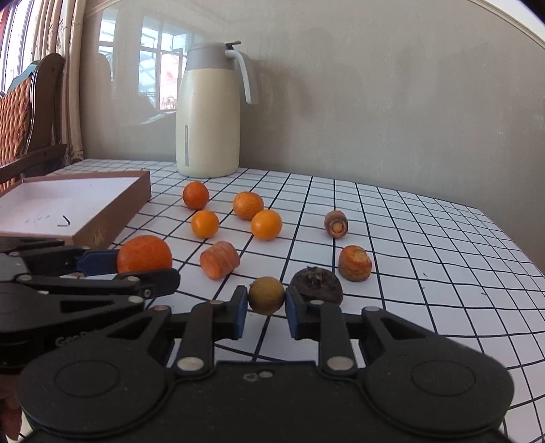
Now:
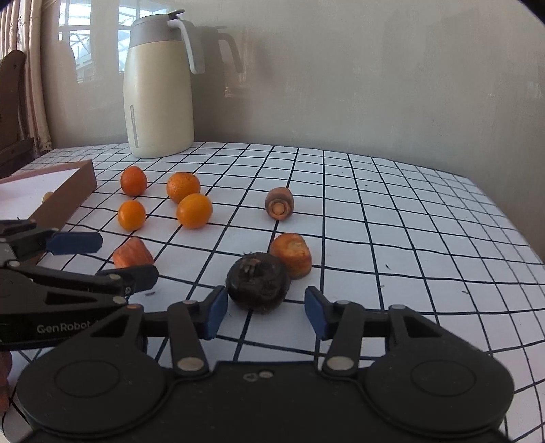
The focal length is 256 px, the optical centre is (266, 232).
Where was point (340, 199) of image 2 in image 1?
[379, 224]
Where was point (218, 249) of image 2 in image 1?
[292, 257]
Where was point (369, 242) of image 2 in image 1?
[407, 257]
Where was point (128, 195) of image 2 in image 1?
[189, 207]
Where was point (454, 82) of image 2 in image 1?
[468, 122]
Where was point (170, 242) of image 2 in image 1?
[246, 250]
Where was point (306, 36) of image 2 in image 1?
[344, 78]
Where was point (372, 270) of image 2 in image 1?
[414, 276]
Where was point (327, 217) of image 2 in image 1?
[372, 237]
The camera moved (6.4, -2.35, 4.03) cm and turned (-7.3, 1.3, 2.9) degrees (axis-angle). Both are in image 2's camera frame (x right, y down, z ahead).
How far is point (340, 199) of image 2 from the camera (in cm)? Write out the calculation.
Same point in image 1: (379, 224)
Lens distortion: too large to triangulate
Depth ≈ 30.5 cm
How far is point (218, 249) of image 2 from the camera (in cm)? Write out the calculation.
Same point in image 1: (292, 257)
Lens distortion: small
With the camera's turn undone = (292, 257) rotated by (7.3, -1.3, -2.9) degrees = (286, 223)
Shift in x = 286 − 218 = 68 px
Pixels from centre = 286 − 266 = 20 px
Depth = (focal length × move right − pixels from centre × move ahead) ÷ shift = (256 × 6.4 − 20 × 4.03) ÷ 68 = (1638.4 − 80.6) ÷ 68 = 1557.8 ÷ 68 = 22.9 cm
